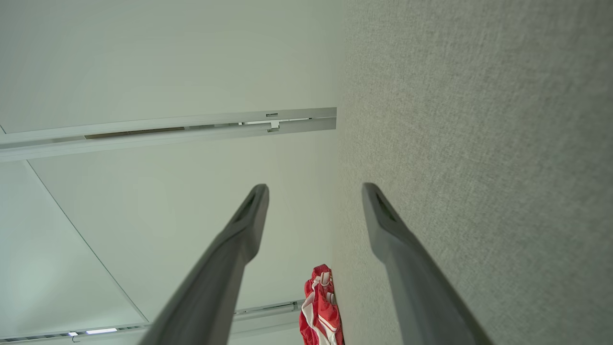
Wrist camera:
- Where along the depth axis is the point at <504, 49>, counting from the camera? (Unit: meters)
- Roughly 0.106 m from the viewpoint.
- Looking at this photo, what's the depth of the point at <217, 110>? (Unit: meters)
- Close to 0.690 m.
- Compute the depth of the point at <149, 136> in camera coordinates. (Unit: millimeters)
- 701 mm or so.
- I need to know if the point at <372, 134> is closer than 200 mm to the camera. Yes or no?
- No
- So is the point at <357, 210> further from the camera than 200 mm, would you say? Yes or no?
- Yes
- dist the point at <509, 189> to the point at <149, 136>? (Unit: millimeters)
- The distance is about 827 mm.
